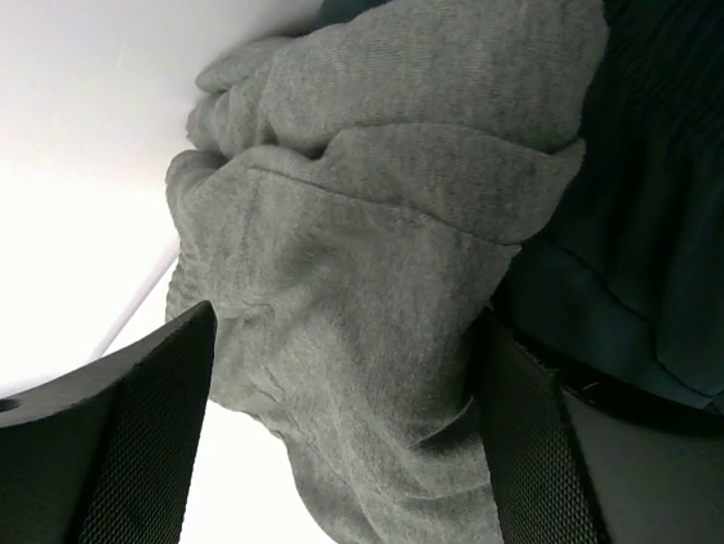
Need to know if the point at column 218, row 486 is further from the camera than the point at column 595, row 193.
yep
From the camera's point of view, is the point at column 462, row 443 more than 2 inches away?
yep
How much distance separates the camera from the point at column 431, row 398 in inches?
5.4
In this picture, how far from the camera is the point at column 100, row 275 in inches?
14.1
Checking: how far is the point at column 78, row 101 from my camera right now in inches?
8.7
Find the depth of the point at column 57, row 85. Use inches.
8.2
Give the 3D distance separating the point at column 100, row 275 and the point at column 462, row 443. Use inches.
12.4
what is distance between the point at column 57, row 85 and the point at column 218, row 486
Use inches.
15.6
